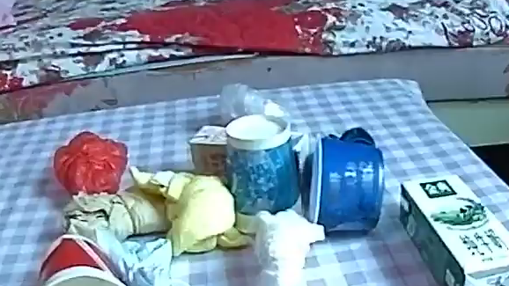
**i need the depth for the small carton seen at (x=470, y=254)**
~356 millimetres

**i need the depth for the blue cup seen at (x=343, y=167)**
~409 millimetres

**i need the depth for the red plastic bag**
~487 millimetres

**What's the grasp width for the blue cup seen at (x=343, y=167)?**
~59 millimetres

